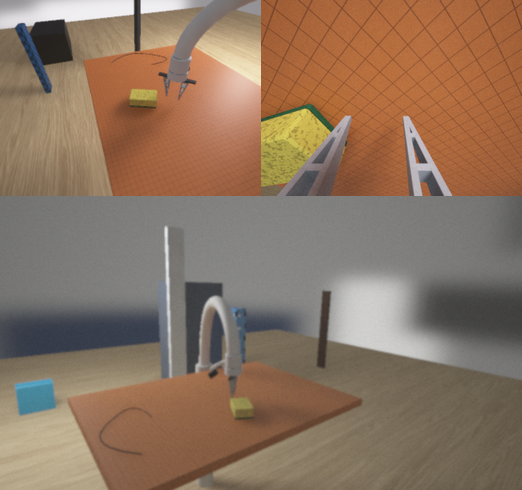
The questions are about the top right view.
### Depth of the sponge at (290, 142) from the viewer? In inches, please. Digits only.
3.7

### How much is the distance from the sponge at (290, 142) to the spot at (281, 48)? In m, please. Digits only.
0.068

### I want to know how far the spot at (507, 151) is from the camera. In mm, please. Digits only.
162

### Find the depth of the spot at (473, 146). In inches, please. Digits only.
6.2

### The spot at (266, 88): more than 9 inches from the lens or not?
no

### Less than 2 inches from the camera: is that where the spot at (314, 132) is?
no

